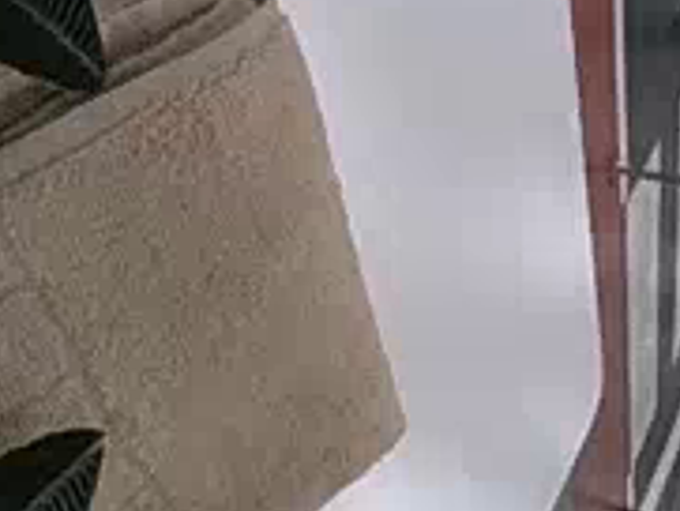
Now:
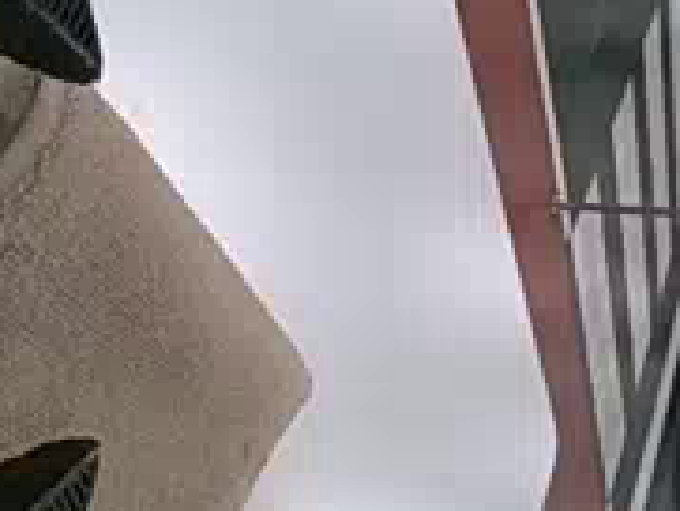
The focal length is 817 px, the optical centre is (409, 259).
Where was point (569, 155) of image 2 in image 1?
[634, 122]
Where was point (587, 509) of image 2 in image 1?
[610, 477]
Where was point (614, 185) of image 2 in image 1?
[676, 157]
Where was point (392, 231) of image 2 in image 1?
[478, 150]
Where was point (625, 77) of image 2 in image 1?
out of view
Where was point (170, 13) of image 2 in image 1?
out of view
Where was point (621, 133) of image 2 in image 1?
out of view
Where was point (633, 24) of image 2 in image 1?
out of view
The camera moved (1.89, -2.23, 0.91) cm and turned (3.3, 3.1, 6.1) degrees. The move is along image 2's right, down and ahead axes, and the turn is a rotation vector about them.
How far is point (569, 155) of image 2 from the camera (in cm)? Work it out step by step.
Match in image 1: (634, 122)
Lens distortion: small
With the camera's turn undone = (634, 122) rotated by (-3.3, -3.1, -6.1) degrees = (573, 151)
Parallax in x = 573 − 569 = 4 px, too small to triangulate
Estimated depth ≈ 371.7 cm
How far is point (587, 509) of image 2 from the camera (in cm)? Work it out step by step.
Match in image 1: (610, 477)
Lens distortion: small
With the camera's turn undone = (610, 477) rotated by (-3.3, -3.1, -6.1) degrees = (591, 505)
Parallax in x = 591 − 587 = 4 px, too small to triangulate
Estimated depth ≈ 463.6 cm
